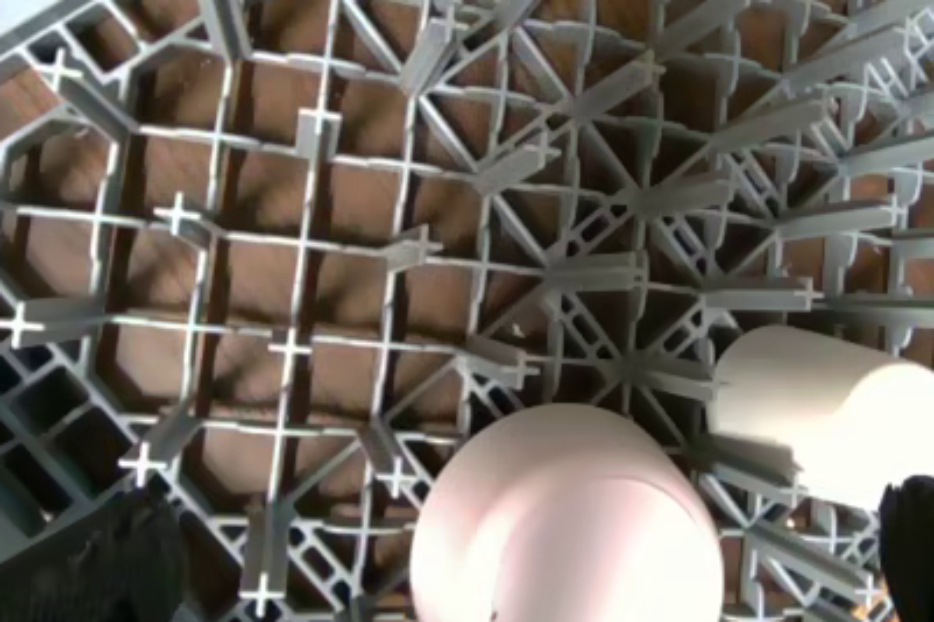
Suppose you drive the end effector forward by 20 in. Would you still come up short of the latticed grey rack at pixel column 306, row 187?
Nope.
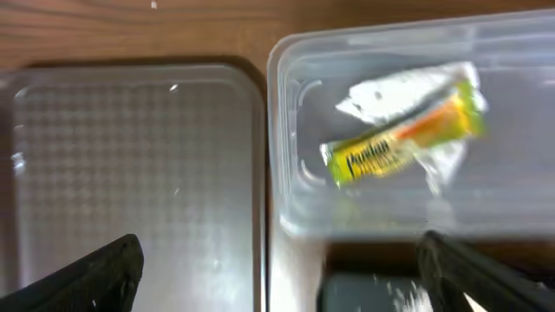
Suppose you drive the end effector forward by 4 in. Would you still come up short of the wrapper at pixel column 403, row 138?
Yep.
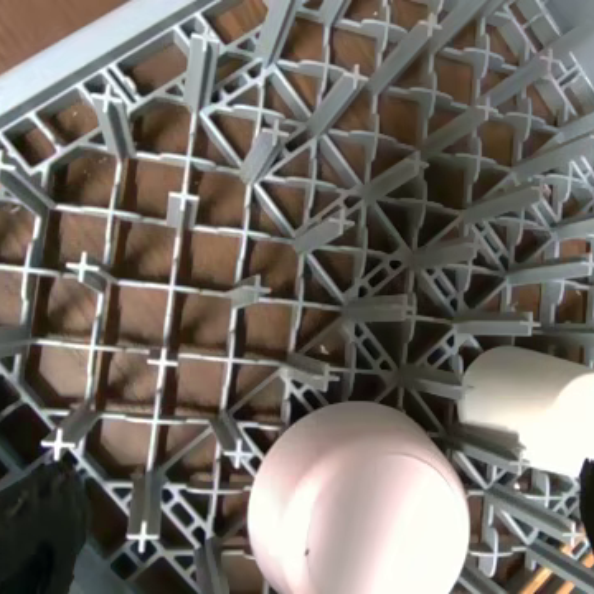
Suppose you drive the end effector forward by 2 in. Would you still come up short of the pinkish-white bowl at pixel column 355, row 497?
Yep.
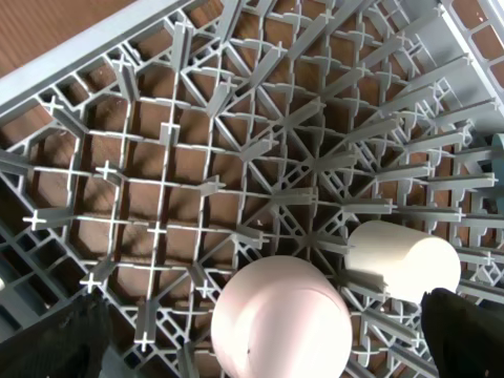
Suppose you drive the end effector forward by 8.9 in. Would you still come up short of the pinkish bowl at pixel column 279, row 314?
Nope.
